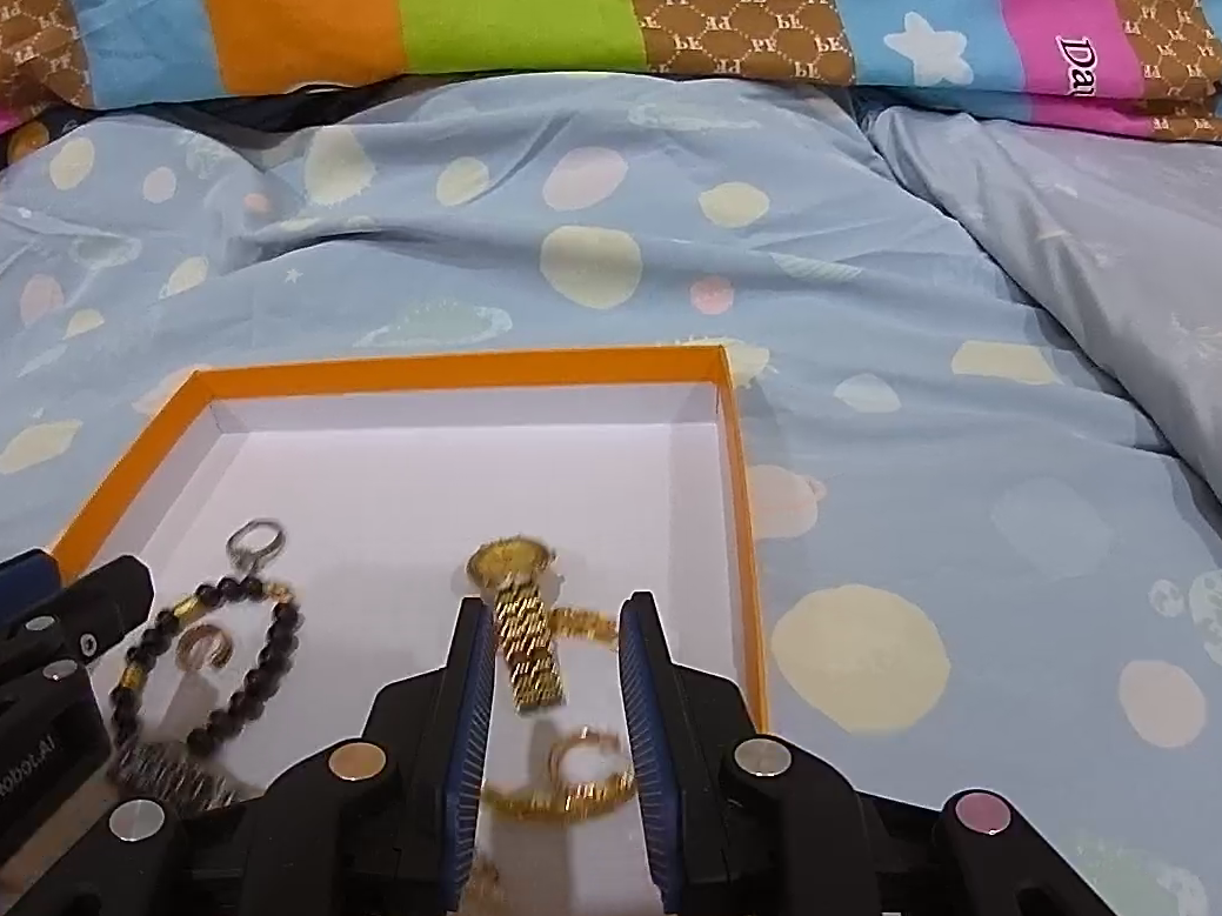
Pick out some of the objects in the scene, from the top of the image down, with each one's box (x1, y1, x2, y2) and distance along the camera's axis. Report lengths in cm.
black bead bracelet: [111, 522, 302, 813]; 14.9 cm
gold wristwatch: [467, 536, 565, 713]; 19.2 cm
gold bracelet: [482, 727, 636, 824]; 14.7 cm

